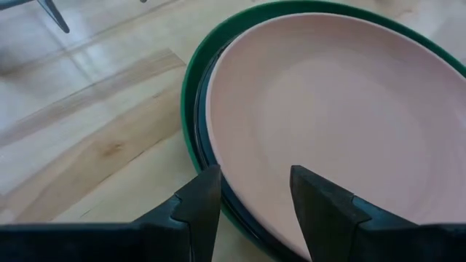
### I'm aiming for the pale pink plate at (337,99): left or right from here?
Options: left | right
right

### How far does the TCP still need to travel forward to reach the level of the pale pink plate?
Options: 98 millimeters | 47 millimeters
98 millimeters

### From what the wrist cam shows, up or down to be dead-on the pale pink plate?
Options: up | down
up

